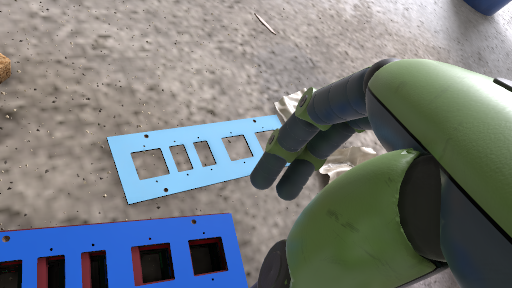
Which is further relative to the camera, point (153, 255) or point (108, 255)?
point (153, 255)

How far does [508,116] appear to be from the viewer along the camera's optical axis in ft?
0.229

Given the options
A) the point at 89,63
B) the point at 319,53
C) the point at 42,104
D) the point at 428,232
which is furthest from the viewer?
the point at 319,53

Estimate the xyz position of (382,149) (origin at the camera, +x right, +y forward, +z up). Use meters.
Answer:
(0.213, 0.646, -0.009)

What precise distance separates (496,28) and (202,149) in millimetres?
1237

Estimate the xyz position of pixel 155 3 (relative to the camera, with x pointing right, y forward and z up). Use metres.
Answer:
(-0.151, 0.574, 0.210)

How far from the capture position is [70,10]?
1.620 ft

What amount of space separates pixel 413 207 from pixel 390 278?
1.9cm

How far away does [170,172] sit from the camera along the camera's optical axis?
437mm

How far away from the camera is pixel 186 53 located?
0.550m

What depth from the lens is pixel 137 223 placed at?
35.8cm

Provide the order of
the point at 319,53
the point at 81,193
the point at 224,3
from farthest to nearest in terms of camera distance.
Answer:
the point at 319,53 > the point at 224,3 > the point at 81,193

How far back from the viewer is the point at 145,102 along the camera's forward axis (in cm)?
47.4

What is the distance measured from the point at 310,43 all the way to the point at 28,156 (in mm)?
507

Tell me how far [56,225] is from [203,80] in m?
0.270

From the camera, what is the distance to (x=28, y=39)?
0.444m

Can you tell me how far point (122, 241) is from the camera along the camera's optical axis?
343mm

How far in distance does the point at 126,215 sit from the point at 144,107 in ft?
0.463

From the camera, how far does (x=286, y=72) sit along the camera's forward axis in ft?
2.079

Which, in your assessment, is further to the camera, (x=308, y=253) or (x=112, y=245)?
(x=112, y=245)

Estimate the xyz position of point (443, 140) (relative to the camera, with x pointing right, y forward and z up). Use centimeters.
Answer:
(3.7, 7.6, 0.1)

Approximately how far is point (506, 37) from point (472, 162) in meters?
1.485

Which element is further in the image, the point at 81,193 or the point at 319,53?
the point at 319,53
